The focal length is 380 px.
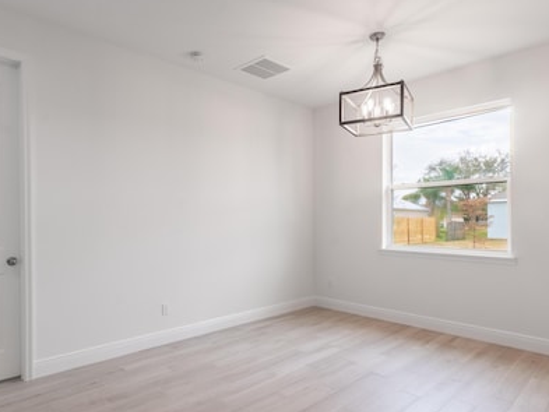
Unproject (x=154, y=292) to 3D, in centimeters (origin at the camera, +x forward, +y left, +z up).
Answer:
(358, 117, -85)

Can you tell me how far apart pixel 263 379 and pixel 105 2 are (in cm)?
304

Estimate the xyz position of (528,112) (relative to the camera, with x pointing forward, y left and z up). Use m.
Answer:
(3.71, -2.33, 0.85)

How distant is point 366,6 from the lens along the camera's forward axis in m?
2.88

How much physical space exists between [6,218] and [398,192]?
402 cm

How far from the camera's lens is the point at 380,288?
4668 millimetres

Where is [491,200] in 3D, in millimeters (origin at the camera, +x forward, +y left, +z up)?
(3990, -2164, 44)

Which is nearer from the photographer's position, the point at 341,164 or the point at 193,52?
the point at 193,52

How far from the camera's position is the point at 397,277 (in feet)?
14.9

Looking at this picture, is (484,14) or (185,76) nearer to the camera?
(484,14)

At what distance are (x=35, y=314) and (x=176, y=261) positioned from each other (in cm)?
133

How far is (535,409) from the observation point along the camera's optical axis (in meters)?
2.52

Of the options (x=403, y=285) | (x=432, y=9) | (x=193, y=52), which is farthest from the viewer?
(x=403, y=285)

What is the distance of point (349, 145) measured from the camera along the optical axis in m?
5.03

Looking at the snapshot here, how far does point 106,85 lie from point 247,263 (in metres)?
2.42

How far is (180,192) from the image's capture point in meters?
3.84

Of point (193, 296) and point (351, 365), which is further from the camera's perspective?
point (193, 296)

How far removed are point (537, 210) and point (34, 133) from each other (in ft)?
14.3

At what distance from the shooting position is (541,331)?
3.58m

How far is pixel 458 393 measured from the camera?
2.73 m

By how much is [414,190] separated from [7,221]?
407 cm

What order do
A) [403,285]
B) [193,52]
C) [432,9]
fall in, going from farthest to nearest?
[403,285] → [193,52] → [432,9]

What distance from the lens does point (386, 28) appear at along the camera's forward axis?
3.22m
